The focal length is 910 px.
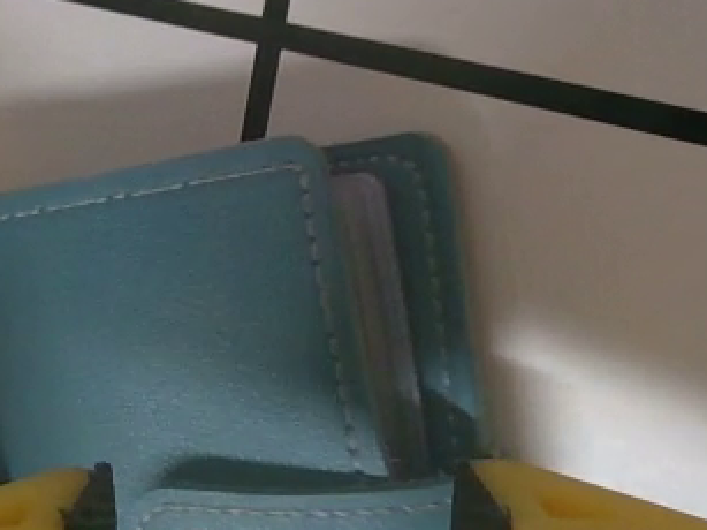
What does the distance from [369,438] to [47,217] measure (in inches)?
2.09

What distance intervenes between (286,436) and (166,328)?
21mm

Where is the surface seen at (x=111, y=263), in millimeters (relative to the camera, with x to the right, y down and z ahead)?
(-33, 0, 122)

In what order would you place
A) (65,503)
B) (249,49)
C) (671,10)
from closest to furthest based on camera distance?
(65,503) → (671,10) → (249,49)

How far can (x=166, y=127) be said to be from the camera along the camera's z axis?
0.14 meters

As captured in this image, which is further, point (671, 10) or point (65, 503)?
point (671, 10)

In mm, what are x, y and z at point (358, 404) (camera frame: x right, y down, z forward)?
(0, 17, 113)

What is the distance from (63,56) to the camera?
0.465 feet

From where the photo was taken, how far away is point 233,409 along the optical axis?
0.392 feet

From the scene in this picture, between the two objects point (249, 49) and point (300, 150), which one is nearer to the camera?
point (300, 150)

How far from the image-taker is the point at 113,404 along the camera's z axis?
127mm

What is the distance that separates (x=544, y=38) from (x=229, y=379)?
5.9 centimetres

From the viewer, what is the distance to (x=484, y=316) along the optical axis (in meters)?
0.12

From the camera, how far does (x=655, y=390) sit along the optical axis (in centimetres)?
11.9

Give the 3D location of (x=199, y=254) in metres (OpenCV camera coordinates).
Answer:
(-0.020, -0.001, 0.116)

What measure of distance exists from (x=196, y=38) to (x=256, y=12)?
0.01m

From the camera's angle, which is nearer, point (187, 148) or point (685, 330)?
point (685, 330)

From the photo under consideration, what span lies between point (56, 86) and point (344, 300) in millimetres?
66

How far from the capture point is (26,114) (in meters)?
0.15

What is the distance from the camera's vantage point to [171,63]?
5.29 inches

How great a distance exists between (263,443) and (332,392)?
13 mm

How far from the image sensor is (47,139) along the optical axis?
0.15 metres

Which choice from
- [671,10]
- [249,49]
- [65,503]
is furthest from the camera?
[249,49]
